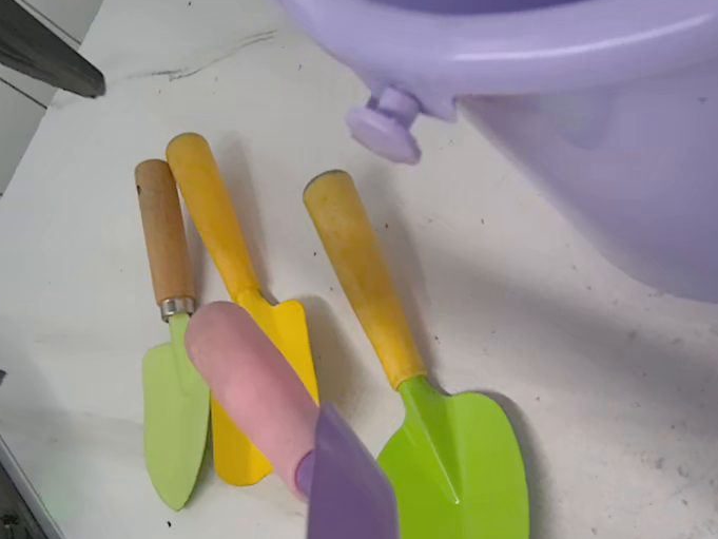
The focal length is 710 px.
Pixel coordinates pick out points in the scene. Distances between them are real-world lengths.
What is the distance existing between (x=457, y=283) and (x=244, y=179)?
17.0 centimetres

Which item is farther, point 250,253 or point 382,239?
point 250,253

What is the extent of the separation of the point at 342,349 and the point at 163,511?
0.447 feet

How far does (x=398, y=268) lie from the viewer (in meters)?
0.353

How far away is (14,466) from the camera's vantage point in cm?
47.9

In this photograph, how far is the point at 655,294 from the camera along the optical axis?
27.2 cm

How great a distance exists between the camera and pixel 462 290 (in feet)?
1.069

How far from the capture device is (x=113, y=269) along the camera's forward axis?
1.619ft

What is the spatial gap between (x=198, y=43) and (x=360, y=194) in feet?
0.670

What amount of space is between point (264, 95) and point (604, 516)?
0.314m

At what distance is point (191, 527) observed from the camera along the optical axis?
0.370m

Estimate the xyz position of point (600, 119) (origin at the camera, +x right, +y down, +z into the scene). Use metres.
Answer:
(0.046, -0.026, 0.139)

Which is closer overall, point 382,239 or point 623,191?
point 623,191

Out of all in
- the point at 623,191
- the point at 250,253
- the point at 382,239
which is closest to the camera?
the point at 623,191

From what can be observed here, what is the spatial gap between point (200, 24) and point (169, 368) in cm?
23.2

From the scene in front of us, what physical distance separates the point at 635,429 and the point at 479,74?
178 millimetres

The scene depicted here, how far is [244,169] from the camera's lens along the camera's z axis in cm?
44.8

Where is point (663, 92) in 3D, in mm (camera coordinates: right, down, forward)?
(54, -28, 128)

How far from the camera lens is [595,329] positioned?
11.06 inches

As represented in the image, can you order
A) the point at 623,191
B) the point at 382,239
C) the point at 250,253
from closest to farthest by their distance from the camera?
the point at 623,191, the point at 382,239, the point at 250,253

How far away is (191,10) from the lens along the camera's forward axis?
1.780 ft

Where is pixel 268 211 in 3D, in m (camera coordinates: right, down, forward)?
(-0.050, -0.027, 0.422)
